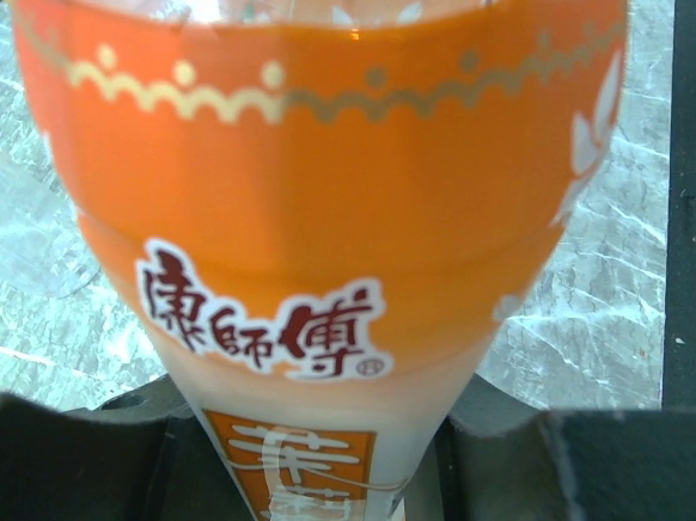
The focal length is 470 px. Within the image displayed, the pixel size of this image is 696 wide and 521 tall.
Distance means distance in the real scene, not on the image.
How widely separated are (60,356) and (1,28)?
44.1cm

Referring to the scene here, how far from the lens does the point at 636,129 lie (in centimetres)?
26.3

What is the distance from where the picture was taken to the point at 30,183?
0.386 m

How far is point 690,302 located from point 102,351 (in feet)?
1.066

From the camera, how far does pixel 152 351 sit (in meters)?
0.279

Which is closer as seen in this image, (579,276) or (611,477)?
(611,477)

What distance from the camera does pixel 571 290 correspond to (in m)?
0.231

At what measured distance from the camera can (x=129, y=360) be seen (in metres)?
0.280

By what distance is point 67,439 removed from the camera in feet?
0.113

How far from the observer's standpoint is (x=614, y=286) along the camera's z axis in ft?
0.744

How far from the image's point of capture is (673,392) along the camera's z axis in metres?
0.202

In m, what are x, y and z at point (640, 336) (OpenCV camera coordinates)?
(0.136, 0.035, 0.213)

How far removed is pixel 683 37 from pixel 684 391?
0.733ft

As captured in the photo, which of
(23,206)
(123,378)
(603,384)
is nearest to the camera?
(603,384)

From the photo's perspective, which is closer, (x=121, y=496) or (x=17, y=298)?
(x=121, y=496)

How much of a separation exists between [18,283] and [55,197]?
0.243 feet

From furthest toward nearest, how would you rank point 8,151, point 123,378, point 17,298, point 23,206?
point 8,151 > point 23,206 > point 17,298 > point 123,378

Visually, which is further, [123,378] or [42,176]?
[42,176]

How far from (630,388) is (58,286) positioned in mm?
350

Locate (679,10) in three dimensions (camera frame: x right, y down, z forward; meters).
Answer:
(0.215, -0.162, 0.297)

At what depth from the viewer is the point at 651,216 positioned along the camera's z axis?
23.8cm

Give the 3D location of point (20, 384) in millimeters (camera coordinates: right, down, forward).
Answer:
(-205, 78, 294)

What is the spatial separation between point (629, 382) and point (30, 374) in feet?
1.114
